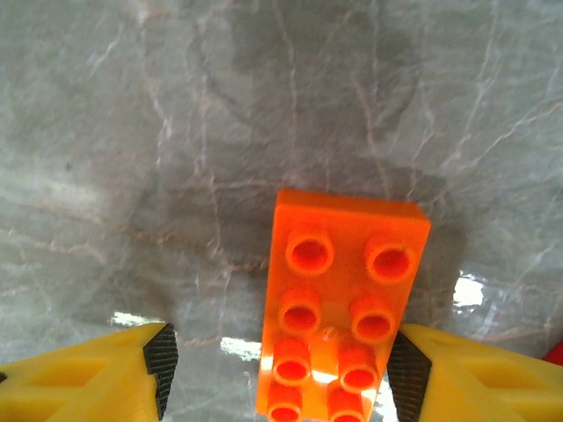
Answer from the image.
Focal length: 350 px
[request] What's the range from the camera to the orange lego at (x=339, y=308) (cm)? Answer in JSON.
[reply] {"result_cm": 7.7}
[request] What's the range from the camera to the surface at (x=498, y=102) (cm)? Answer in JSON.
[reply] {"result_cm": 6.7}
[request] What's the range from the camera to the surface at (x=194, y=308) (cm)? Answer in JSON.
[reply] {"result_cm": 9.3}
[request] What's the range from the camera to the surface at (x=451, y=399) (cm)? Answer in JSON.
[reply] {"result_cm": 6.1}
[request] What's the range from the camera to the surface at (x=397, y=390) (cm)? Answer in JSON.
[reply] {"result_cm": 8.7}
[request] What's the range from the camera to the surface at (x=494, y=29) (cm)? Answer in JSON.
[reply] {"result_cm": 6.2}
